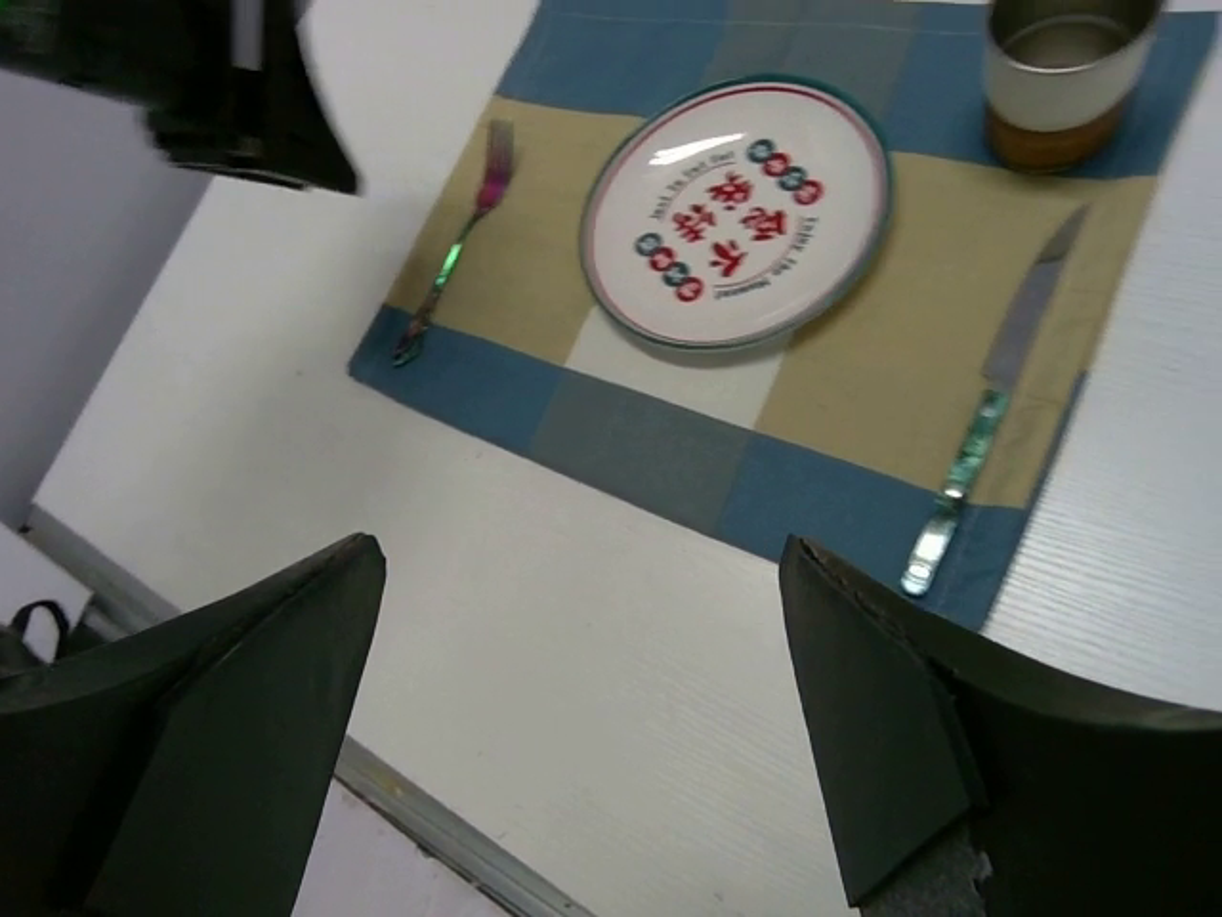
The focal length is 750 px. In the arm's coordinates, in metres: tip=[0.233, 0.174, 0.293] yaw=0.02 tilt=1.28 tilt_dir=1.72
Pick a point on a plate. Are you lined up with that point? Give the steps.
Plate: at (736, 211)
Where the gripper would land if it went straight down: (804, 679)
Offset right in the picture ~ -0.017 m
Offset up in the picture ~ 0.294 m
Picture right, in the arm's axes = (cos(yaw), sin(yaw)) = (cos(0.02), sin(0.02)) = (1.000, 0.020)
Picture up, in the arm's axes = (-sin(yaw), cos(yaw)) = (-0.020, 1.000)
Move = offset right * picture right + offset up * picture up = -0.017 * (1.000, 0.020) + 0.294 * (-0.020, 1.000) = (-0.023, 0.294) m
Target = tip + move = (0.233, 0.174) + (-0.023, 0.294) = (0.210, 0.468) m
Length of the move = sqrt((-0.023)**2 + 0.294**2) = 0.295 m
Lined up (within 0.02 m)? 0.295 >= 0.02, so no
